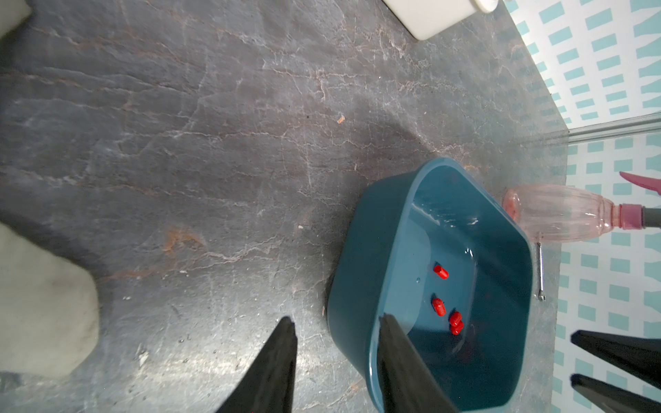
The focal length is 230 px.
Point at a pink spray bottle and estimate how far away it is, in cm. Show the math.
Position in the image: (557, 215)
Opposite edges: (581, 189), (581, 240)
Size in pixels = 240 - 189 = 51 px
True size: about 6.6 cm
Distance = focal length * true size / size in pixels = 230 * 6.6 / 51 = 29.8 cm
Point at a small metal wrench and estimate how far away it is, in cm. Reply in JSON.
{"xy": [541, 272], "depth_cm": 48.0}
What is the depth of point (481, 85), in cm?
33.5
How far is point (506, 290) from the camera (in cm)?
27.1
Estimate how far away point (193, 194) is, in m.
0.13
